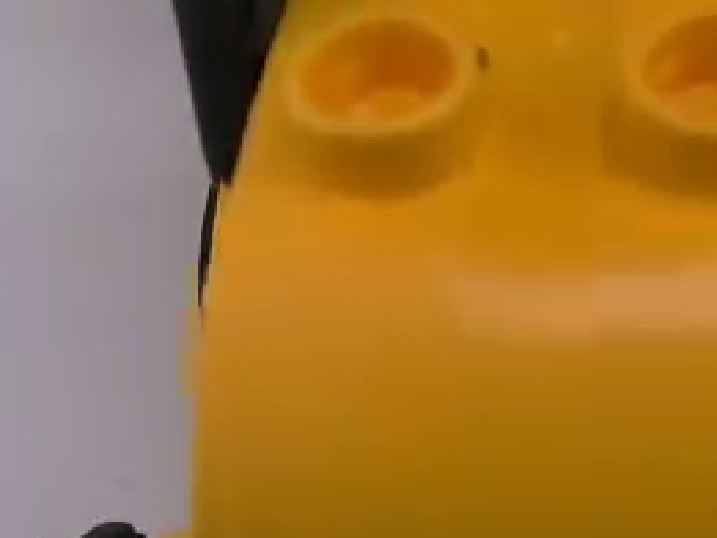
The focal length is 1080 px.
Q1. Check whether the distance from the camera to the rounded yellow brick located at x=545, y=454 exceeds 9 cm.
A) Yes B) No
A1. B)

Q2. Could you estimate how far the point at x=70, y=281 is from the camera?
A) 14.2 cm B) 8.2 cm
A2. A)

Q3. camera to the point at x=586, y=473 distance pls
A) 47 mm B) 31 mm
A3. A)

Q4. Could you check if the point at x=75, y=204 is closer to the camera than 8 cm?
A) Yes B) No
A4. B)

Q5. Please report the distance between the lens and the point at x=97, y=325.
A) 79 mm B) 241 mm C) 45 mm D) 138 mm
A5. D)

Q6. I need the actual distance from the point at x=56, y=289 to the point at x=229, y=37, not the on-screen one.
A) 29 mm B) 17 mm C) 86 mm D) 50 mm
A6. C)

